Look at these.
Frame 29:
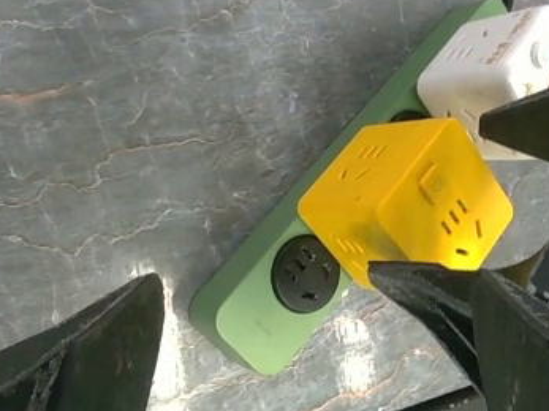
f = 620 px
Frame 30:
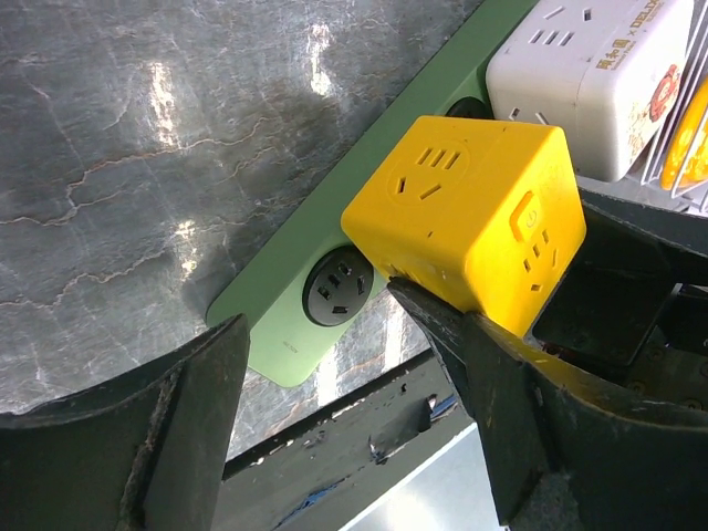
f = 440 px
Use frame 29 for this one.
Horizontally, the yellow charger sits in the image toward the right.
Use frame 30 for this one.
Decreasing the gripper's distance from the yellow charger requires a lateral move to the right.
